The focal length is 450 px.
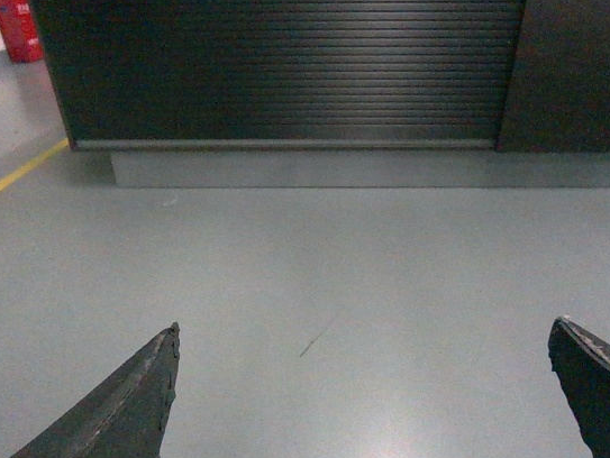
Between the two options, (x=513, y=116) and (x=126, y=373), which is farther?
(x=513, y=116)

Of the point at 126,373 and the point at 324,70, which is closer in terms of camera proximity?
the point at 126,373

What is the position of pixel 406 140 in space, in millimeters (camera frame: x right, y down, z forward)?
(306, -267, 1356)

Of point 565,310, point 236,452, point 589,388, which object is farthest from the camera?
point 565,310

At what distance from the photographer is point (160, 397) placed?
0.290 ft

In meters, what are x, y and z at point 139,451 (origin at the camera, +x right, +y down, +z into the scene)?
(-0.030, 0.041, 0.082)

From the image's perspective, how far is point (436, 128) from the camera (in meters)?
1.332

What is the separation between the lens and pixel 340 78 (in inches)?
50.14

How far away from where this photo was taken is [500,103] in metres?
1.295

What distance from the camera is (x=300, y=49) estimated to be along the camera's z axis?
4.083 feet

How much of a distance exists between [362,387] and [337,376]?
5.1cm

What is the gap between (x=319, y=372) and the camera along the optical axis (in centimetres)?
83.4

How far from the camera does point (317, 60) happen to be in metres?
1.258

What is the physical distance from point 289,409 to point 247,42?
956 millimetres

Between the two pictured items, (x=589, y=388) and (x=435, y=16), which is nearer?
(x=589, y=388)

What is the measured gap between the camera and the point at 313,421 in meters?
0.746

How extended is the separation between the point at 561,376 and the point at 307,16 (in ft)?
4.139

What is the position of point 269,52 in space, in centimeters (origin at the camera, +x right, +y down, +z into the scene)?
(-9.8, -48.5, 124.3)

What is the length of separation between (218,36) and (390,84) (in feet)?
1.604

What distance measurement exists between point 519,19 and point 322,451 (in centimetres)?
116.3

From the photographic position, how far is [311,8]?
1.192m

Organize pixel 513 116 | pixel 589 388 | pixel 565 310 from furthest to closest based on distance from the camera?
pixel 513 116
pixel 565 310
pixel 589 388

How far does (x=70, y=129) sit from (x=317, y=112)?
75.6cm
